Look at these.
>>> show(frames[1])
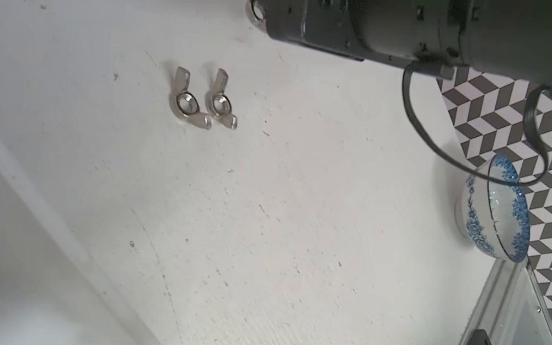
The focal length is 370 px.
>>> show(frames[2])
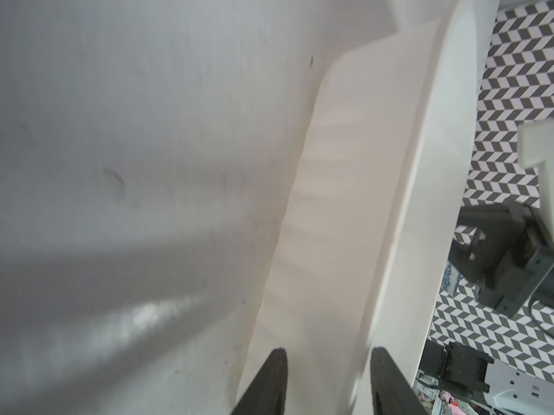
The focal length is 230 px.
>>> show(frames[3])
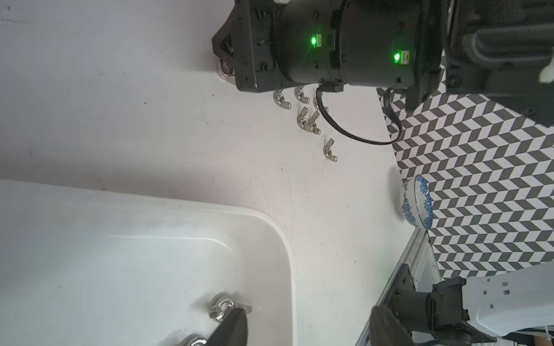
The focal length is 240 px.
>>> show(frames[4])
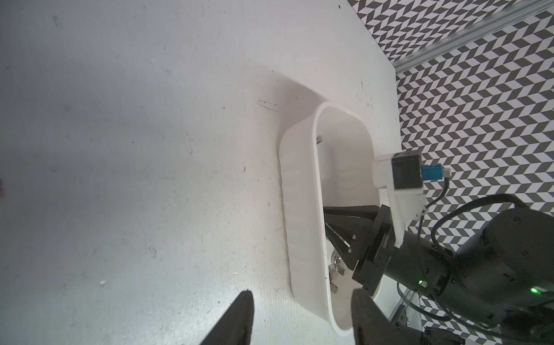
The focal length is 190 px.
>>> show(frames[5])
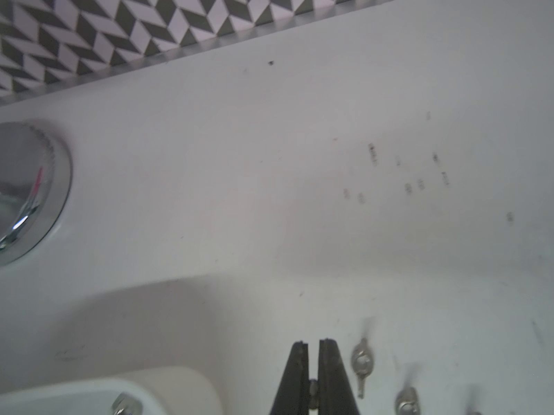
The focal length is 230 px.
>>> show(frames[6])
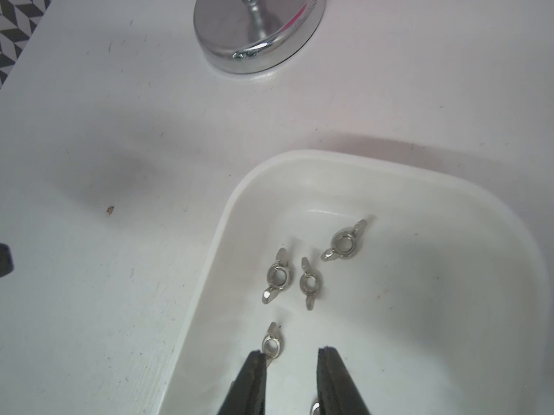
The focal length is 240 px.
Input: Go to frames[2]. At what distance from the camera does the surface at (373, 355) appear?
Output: The depth is 7.8 centimeters.
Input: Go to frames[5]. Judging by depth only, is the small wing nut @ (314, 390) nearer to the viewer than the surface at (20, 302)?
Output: Yep
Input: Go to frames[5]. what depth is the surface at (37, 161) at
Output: I'd say 25.7 centimeters.
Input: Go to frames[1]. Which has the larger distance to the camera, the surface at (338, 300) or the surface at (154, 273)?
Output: It would be the surface at (338, 300).
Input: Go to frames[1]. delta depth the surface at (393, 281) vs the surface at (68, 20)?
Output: It's 12.0 centimeters deeper.
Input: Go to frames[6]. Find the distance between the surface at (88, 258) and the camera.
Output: I'd say 22.7 centimeters.
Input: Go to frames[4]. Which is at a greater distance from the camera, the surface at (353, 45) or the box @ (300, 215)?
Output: That would be the surface at (353, 45).
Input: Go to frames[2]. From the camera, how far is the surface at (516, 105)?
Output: 51.9 centimeters.
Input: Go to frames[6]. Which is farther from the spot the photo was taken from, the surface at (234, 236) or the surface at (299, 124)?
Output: Probably the surface at (299, 124).
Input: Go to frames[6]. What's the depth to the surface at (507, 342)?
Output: 13.6 centimeters or so.
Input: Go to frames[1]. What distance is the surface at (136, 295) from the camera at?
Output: Roughly 18.1 centimeters.
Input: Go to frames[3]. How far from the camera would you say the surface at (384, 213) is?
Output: I'd estimate 48.0 centimeters.
